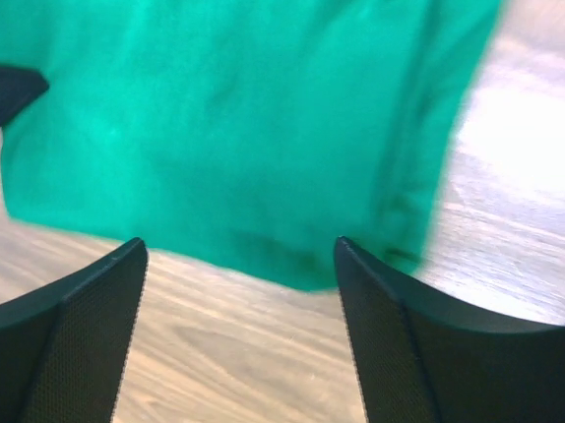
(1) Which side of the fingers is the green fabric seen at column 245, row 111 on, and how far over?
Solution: 2 mm to the right to line up with the green fabric.
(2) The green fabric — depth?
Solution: Around 209 mm.
